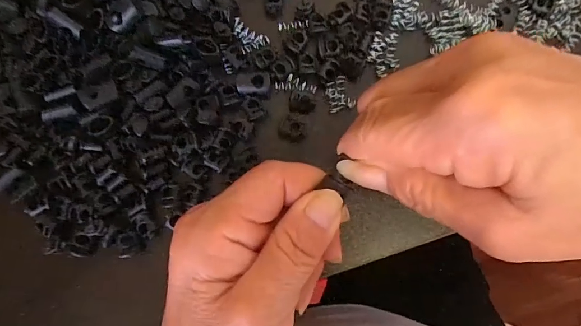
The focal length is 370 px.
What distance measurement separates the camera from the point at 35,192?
206 millimetres

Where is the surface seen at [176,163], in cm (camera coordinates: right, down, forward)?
(-6.5, 0.0, 21.0)

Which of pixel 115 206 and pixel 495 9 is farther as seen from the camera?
pixel 495 9

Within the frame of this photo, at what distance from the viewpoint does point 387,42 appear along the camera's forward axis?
9.00 inches

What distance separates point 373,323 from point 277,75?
0.23 meters

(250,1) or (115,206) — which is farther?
(250,1)

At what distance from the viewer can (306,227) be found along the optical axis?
0.15 metres

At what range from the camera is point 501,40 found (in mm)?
118

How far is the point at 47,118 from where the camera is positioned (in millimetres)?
209

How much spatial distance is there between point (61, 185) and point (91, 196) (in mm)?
18

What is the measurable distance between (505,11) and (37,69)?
0.28 metres

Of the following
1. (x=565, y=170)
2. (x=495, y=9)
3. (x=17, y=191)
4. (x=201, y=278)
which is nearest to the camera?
(x=565, y=170)

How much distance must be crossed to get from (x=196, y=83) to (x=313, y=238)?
0.12 metres

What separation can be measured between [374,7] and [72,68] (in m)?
0.18

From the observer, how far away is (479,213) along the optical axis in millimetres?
116

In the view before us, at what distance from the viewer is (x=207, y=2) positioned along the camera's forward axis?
224 millimetres

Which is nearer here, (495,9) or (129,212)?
(129,212)

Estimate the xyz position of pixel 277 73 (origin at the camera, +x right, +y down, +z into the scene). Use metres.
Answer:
(-0.008, -0.053, 0.222)

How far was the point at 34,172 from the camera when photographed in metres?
0.21

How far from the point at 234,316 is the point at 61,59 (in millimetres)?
176

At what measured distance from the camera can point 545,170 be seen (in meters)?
0.10

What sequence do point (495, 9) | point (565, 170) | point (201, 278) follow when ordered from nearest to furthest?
1. point (565, 170)
2. point (201, 278)
3. point (495, 9)

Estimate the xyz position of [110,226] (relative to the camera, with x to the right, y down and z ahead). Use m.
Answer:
(-0.099, 0.035, 0.204)
